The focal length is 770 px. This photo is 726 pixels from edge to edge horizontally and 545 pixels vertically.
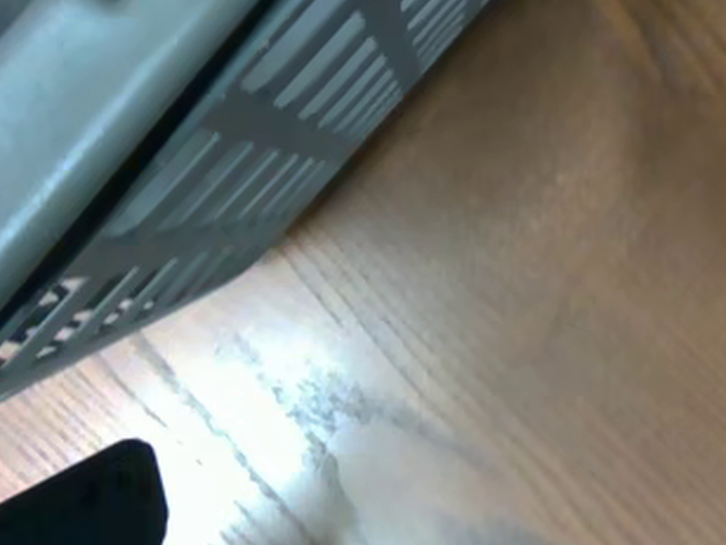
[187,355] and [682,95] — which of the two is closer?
[682,95]

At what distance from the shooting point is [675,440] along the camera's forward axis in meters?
0.333

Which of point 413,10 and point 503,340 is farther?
point 503,340

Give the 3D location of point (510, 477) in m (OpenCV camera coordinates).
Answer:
(0.067, 0.093, 0.348)

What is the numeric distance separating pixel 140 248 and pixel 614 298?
0.739 feet

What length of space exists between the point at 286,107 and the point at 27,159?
0.095 metres

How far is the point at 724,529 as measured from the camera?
331mm

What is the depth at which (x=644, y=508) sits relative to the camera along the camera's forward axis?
0.337m

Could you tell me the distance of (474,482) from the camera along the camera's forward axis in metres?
0.351

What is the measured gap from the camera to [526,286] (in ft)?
1.122

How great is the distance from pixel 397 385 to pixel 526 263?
0.264ft

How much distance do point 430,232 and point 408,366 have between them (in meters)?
0.061

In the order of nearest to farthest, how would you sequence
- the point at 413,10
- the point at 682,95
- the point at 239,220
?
the point at 413,10, the point at 239,220, the point at 682,95

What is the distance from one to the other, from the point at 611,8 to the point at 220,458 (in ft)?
0.890

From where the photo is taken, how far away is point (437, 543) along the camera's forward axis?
355 mm

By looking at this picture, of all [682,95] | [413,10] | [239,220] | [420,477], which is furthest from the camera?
[420,477]

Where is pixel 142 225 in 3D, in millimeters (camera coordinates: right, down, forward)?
(-42, -10, 163)

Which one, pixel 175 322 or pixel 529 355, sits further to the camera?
pixel 175 322

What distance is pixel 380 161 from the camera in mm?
352

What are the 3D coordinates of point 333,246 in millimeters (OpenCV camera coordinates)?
(-12, -12, 357)

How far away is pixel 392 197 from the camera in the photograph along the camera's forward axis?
0.351 metres

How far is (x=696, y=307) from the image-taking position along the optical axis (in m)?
0.328

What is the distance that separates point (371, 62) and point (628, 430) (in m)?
0.217
